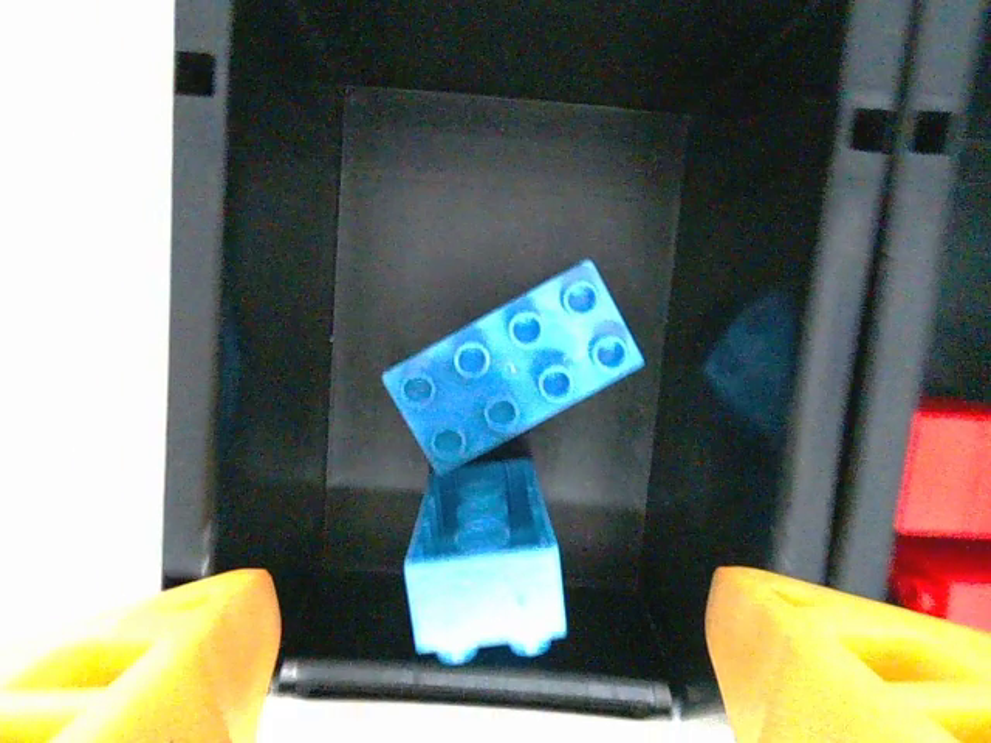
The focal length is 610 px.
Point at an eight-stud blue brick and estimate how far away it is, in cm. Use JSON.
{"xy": [559, 344], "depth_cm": 16.1}
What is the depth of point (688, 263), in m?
0.165
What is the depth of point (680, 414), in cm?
16.4
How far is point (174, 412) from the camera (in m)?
0.105
